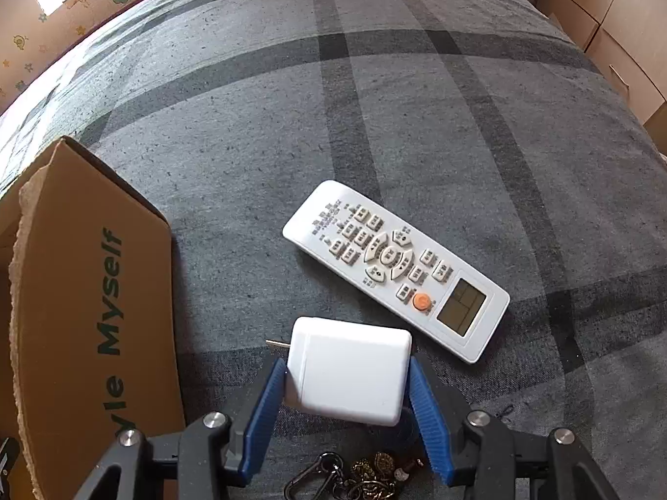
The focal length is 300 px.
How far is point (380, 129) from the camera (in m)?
0.200
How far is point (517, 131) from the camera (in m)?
0.193
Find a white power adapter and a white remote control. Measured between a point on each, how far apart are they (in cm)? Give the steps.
White power adapter: at (345, 369), depth: about 11.2 cm
White remote control: at (381, 254), depth: about 16.3 cm
Offset in the image plane: about 5.2 cm
Depth offset = 16.3 - 11.2 = 5.1 cm
Straight-line distance = sqrt(offset in the image plane^2 + depth offset^2) = sqrt(5.2^2 + 5.1^2) = 7.3 cm
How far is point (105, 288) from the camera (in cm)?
11.4
